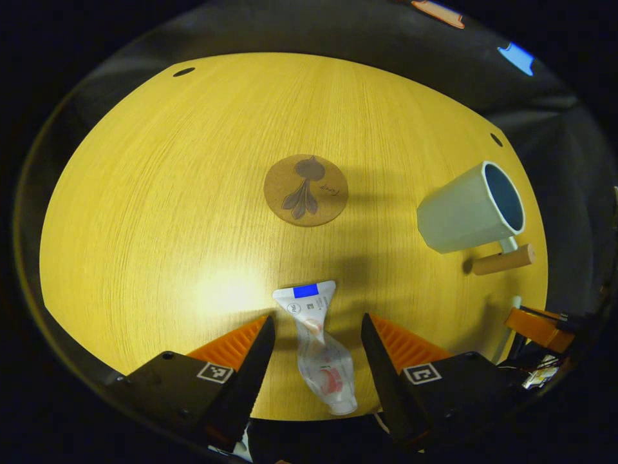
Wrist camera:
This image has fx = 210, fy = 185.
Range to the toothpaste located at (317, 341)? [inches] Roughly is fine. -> 5 in
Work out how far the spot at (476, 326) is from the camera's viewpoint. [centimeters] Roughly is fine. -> 16 cm
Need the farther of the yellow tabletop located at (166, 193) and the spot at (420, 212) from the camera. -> the spot at (420, 212)
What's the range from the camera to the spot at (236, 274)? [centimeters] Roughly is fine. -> 15 cm
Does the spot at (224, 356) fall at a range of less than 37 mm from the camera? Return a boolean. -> false
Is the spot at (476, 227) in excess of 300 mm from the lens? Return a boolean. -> false
